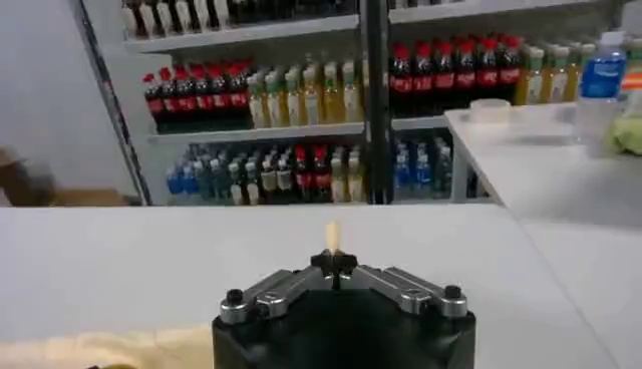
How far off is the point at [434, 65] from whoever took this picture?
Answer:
1.15 meters
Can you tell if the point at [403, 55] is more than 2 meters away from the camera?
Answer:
no
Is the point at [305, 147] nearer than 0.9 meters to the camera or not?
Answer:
no
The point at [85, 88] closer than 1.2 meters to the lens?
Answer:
no
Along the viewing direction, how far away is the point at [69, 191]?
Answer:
2.31 meters
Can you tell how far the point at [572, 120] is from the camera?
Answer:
0.82 meters
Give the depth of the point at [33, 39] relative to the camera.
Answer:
1.90 meters
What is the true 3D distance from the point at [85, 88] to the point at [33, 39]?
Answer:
0.36 meters
